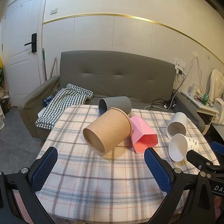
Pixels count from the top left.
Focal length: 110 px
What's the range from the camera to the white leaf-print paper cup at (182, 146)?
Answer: 8.7 inches
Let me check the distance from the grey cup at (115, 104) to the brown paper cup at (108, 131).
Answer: 5.7 inches
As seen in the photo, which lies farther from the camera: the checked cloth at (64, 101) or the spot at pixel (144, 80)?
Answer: The spot at pixel (144, 80)
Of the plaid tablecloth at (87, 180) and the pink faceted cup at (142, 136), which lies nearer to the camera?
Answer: The plaid tablecloth
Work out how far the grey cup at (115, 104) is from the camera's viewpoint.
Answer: 13.2 inches
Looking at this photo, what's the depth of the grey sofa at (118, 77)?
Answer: 36.9 inches
